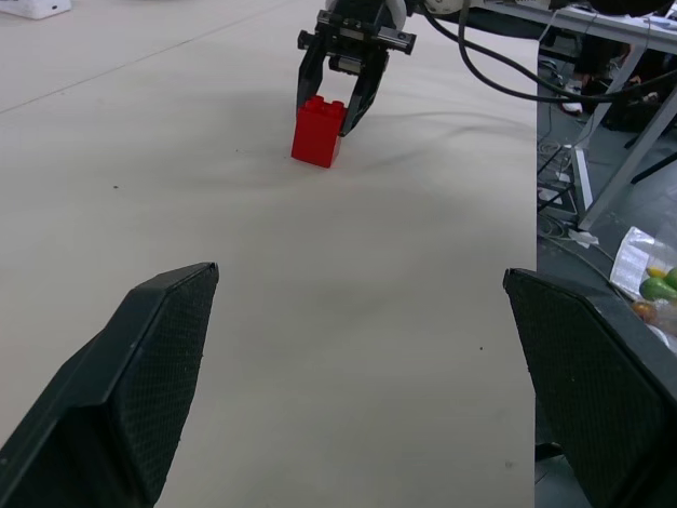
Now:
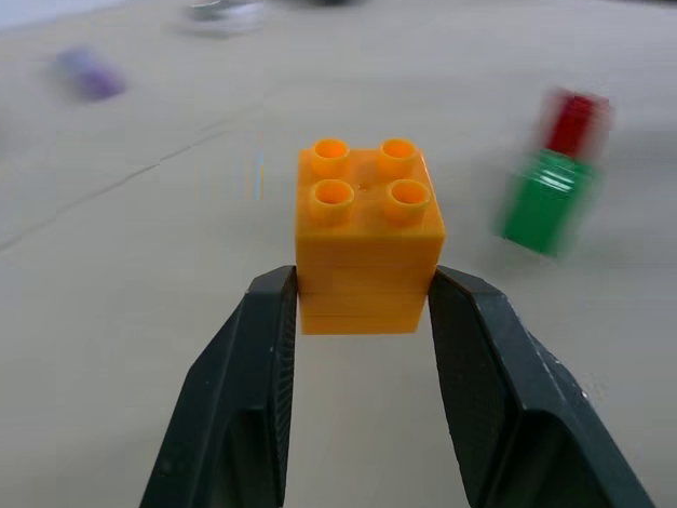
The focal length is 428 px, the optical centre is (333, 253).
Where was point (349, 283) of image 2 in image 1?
out of view
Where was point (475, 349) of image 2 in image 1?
on the gripper
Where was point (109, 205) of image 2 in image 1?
out of view
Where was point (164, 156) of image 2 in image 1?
out of view
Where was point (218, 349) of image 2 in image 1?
on the gripper
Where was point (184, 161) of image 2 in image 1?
out of view
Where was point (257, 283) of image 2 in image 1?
on the gripper
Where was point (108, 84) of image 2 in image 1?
out of view
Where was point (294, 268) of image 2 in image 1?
on the gripper
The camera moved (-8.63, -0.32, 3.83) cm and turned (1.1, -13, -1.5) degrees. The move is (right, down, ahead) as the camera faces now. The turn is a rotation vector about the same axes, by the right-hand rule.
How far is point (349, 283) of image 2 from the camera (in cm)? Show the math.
Match in image 1: out of view, so can't triangulate
Estimated depth ≈ 9.9 cm
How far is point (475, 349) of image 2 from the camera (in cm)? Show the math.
Match in image 1: it moves with the camera, so can't triangulate
Estimated depth ≈ 7.0 cm
